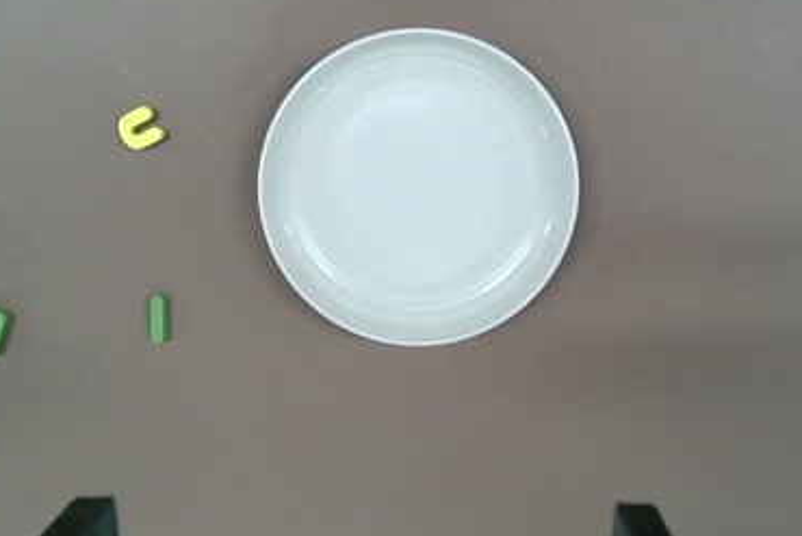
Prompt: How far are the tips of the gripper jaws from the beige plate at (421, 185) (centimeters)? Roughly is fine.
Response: 38 centimeters.

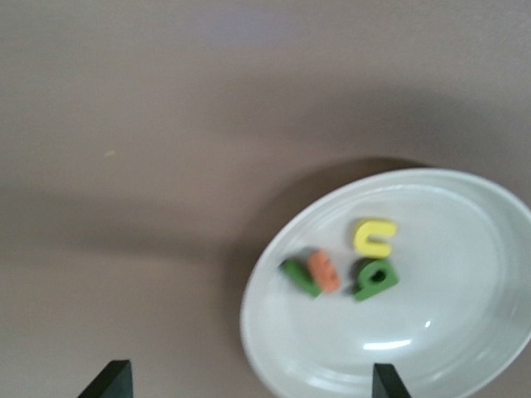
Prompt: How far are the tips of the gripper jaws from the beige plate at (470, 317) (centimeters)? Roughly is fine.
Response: 19 centimeters.

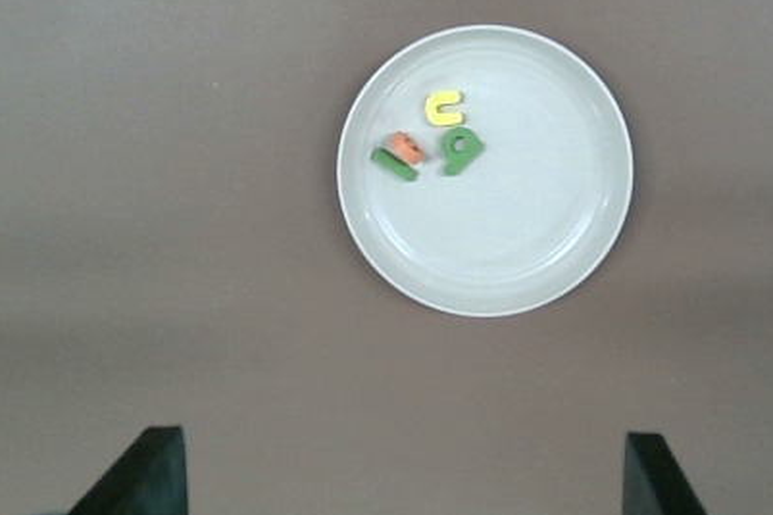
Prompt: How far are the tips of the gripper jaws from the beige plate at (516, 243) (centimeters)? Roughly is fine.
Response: 37 centimeters.

